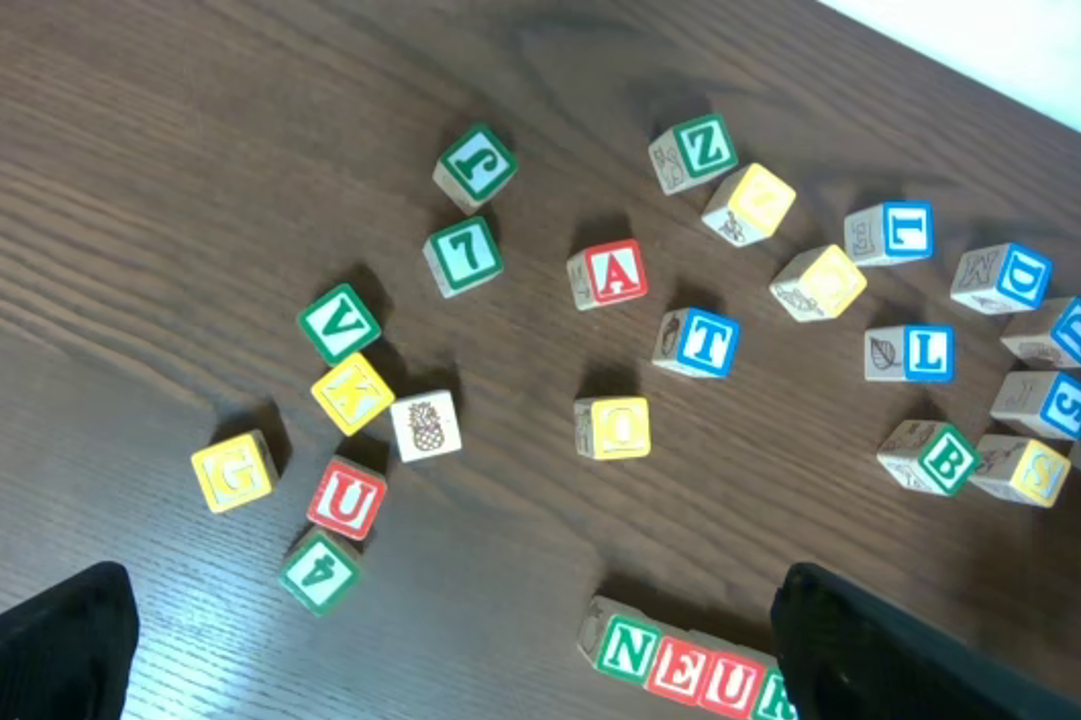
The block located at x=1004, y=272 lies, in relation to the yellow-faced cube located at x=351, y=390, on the right side of it in the image.
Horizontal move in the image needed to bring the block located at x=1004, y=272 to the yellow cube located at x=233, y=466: left.
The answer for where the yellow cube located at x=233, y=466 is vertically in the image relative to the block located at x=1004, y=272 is down.
